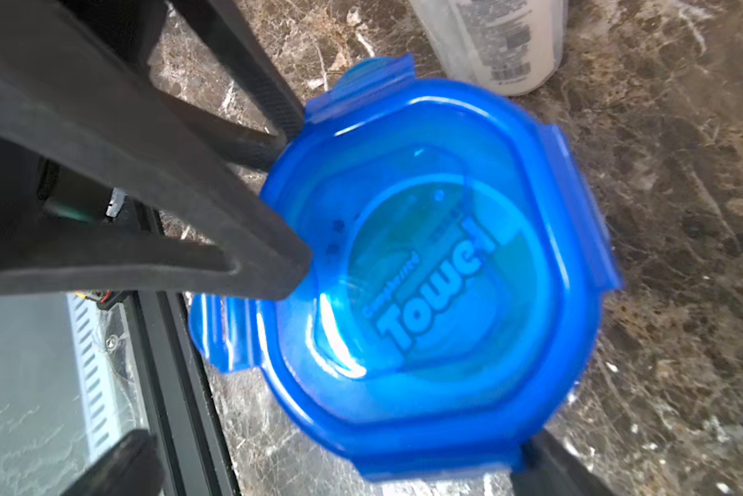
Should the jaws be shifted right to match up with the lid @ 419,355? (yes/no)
yes

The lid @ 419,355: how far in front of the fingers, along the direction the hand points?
0.2 in

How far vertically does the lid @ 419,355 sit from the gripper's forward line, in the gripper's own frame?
up by 0.9 in

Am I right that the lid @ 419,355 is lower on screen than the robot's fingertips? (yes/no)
no

